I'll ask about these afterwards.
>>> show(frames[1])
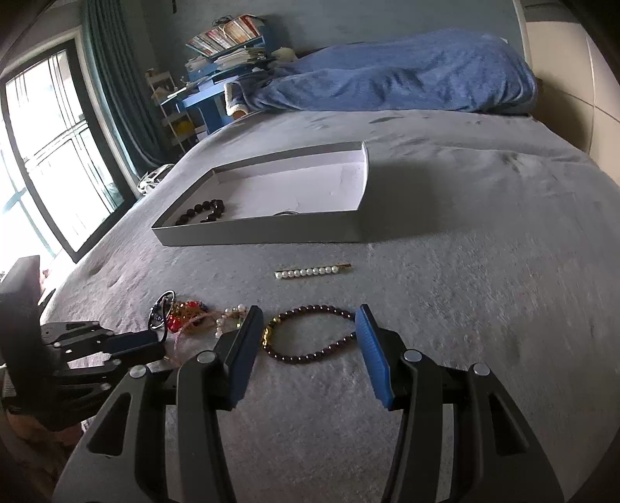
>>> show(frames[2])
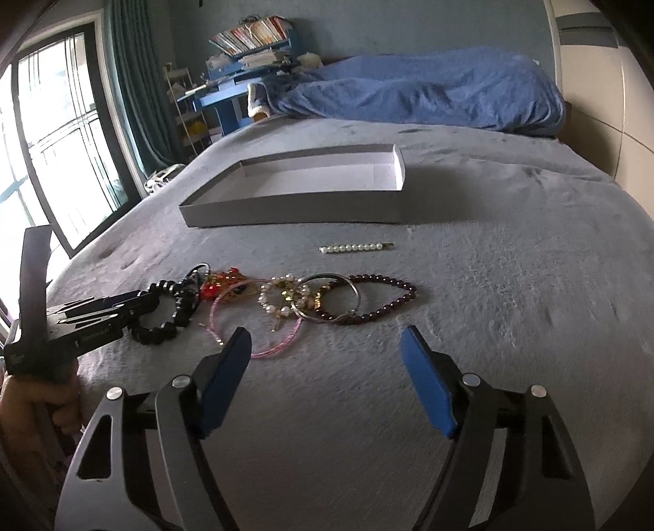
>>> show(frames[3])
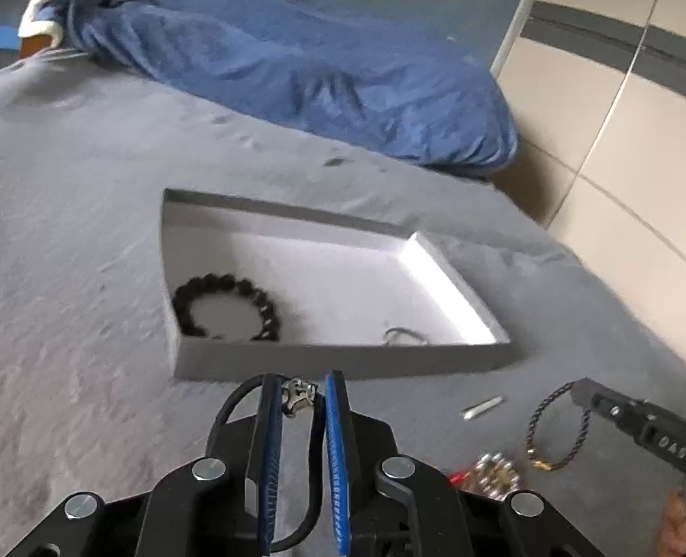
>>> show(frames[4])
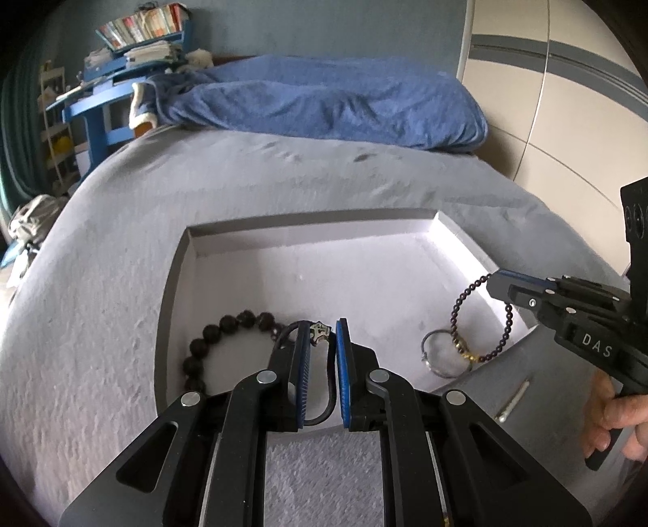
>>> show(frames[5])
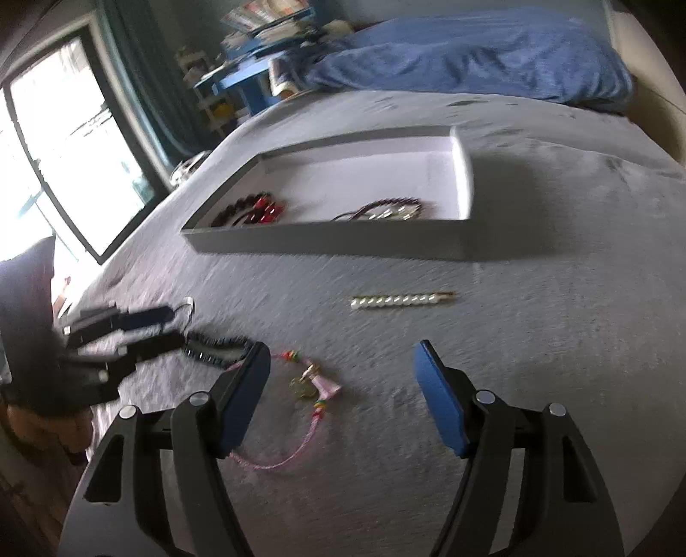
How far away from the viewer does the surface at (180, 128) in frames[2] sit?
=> 1.701 m
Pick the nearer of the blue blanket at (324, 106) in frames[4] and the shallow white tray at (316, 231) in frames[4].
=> The shallow white tray
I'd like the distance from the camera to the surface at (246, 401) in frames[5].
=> 0.084 m
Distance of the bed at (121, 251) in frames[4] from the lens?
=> 0.221 m
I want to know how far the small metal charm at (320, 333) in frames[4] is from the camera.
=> 0.118 m
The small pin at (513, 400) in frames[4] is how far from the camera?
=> 0.139 m
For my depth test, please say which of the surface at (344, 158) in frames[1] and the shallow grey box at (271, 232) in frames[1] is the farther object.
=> The surface at (344, 158) in frames[1]
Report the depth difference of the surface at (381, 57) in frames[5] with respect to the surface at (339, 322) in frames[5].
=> 0.521 m
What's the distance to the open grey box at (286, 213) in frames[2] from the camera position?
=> 0.266 m
